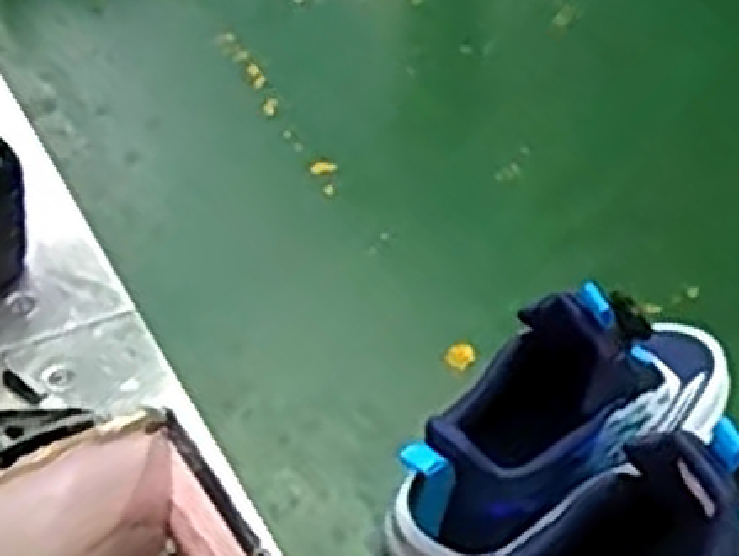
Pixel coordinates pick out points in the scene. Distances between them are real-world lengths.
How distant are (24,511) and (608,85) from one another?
580 millimetres

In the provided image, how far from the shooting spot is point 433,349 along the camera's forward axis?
777 mm

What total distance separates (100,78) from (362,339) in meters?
0.297

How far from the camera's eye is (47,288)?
74.1cm

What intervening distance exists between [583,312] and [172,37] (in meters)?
0.466

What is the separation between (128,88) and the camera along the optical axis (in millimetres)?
928

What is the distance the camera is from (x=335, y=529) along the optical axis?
683mm

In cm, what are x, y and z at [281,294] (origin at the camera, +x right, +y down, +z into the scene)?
(-5.3, 1.0, 80.0)

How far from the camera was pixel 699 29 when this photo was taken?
1011mm

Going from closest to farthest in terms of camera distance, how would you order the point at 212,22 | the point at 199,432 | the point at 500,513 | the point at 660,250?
1. the point at 500,513
2. the point at 199,432
3. the point at 660,250
4. the point at 212,22

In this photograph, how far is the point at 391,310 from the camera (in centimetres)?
79.4

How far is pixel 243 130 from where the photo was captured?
900 millimetres

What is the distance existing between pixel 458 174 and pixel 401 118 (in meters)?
0.070

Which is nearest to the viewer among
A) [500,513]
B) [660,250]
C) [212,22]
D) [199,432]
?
[500,513]

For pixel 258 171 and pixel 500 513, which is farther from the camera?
pixel 258 171

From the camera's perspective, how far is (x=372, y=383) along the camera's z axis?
75.7 centimetres

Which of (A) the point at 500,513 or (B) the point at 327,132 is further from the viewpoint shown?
(B) the point at 327,132

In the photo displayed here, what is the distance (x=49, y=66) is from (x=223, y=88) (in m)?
0.122

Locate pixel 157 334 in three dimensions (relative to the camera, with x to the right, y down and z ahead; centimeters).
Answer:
(-12.0, 3.2, 75.1)

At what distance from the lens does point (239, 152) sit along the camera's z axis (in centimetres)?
88.7

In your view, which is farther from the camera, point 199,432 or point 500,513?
point 199,432

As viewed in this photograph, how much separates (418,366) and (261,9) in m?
0.358

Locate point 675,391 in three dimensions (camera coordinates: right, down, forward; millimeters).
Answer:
(161, 60, 695)
